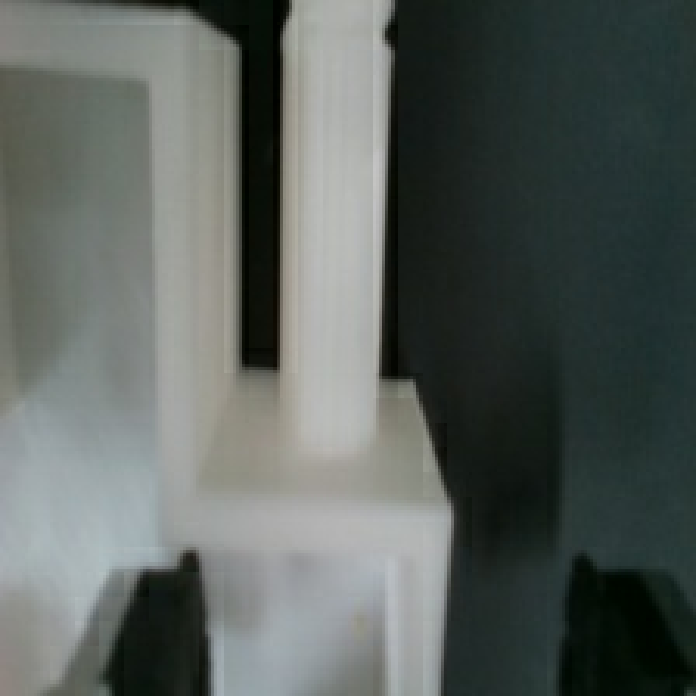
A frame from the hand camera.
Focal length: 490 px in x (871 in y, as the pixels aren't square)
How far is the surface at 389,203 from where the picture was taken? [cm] 8.4 centimetres
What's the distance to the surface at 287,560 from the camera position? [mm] 90 millimetres
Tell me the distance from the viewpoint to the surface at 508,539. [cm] 9.4 centimetres
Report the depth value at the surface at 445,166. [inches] 3.3 inches
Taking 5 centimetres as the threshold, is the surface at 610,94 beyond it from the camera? yes
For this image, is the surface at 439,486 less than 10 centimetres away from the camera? yes
